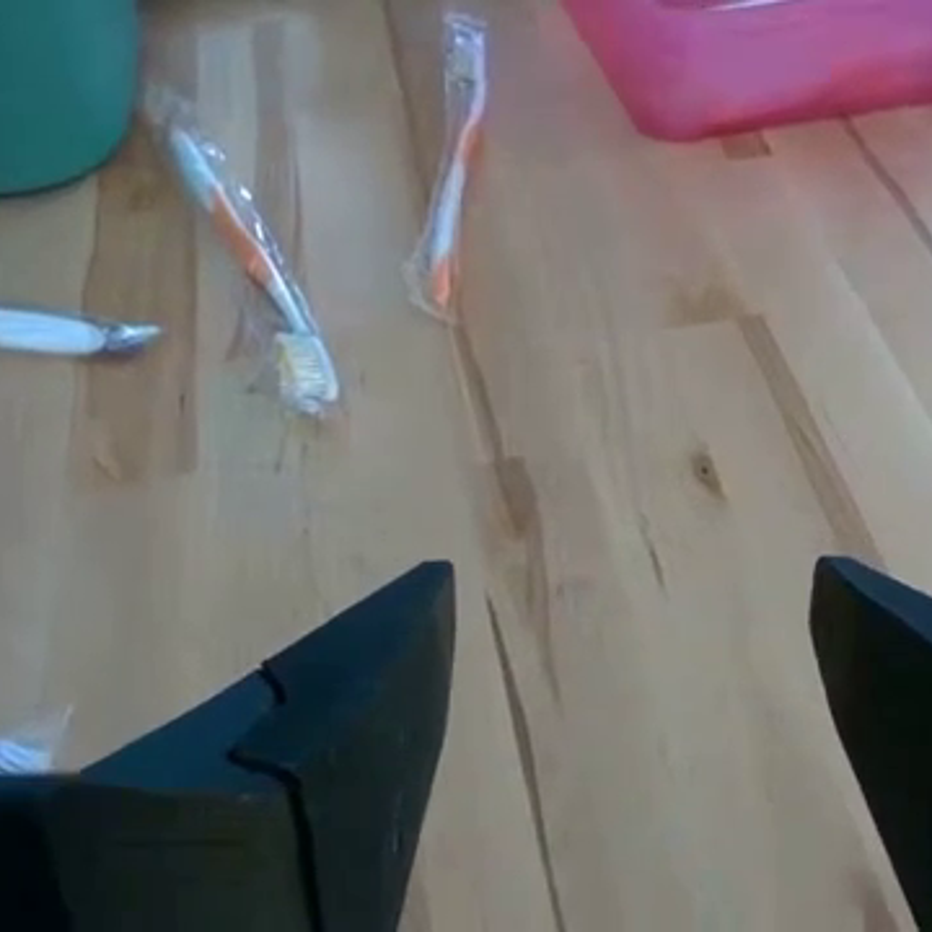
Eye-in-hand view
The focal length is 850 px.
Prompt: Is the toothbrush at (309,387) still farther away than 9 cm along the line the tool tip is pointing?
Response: Yes

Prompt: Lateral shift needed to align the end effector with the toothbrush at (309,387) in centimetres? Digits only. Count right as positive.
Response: -10.4

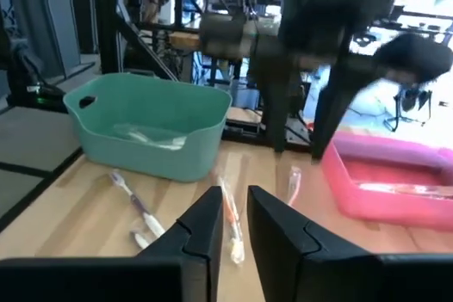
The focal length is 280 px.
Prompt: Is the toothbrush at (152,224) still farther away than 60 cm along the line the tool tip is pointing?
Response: No

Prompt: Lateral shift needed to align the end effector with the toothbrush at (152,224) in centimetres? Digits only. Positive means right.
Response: -9.9

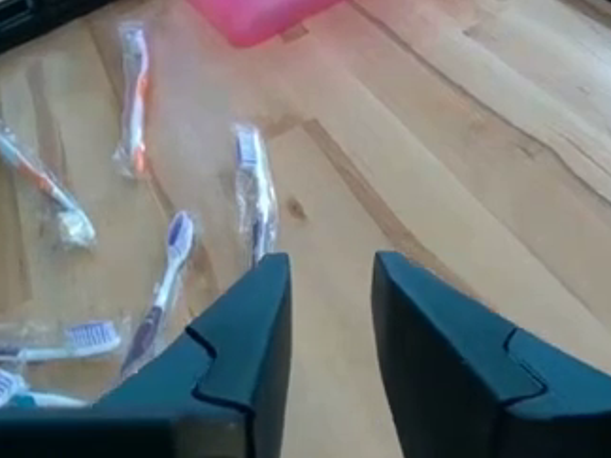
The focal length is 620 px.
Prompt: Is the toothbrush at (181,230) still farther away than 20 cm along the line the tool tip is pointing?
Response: Yes

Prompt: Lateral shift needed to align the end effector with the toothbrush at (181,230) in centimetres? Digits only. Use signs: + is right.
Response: -7.6

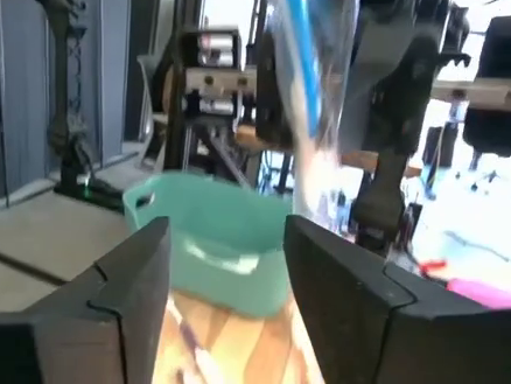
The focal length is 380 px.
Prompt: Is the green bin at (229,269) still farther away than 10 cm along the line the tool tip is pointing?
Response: Yes

